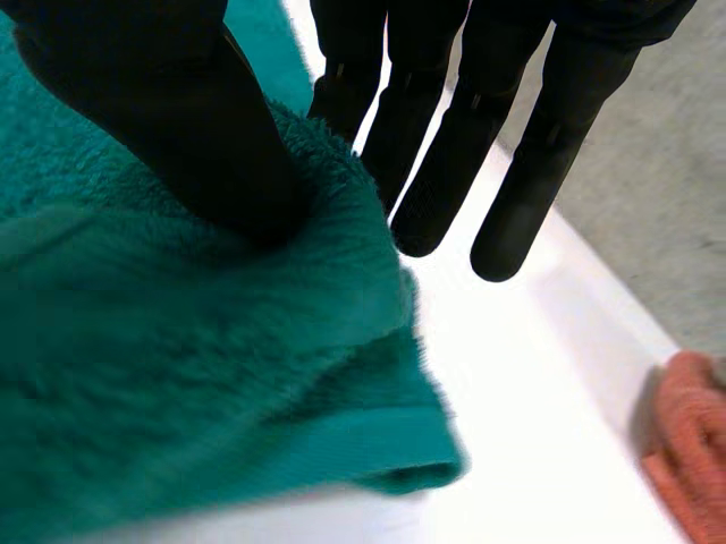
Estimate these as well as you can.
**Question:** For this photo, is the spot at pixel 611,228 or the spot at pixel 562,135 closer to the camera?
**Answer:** The spot at pixel 562,135.

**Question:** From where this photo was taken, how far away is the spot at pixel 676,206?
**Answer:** About 562 millimetres.

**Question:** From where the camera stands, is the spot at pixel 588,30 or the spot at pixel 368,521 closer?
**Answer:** The spot at pixel 588,30.

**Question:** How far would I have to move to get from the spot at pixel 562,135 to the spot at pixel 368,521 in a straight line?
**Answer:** About 124 millimetres.

